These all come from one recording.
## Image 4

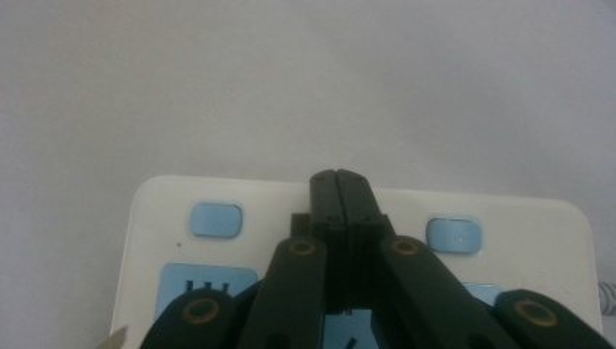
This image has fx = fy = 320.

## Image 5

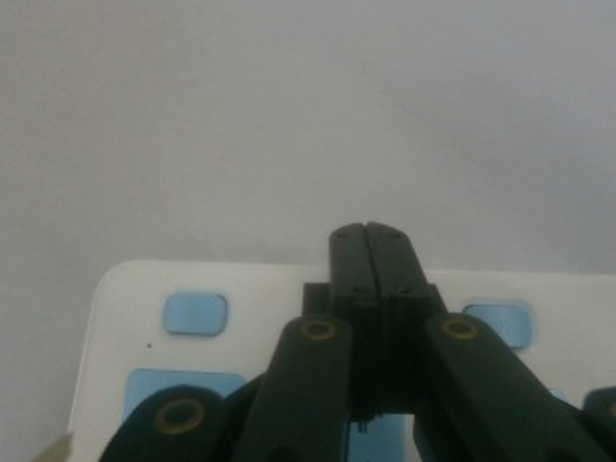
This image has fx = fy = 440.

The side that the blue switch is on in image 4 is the right.
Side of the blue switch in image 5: left.
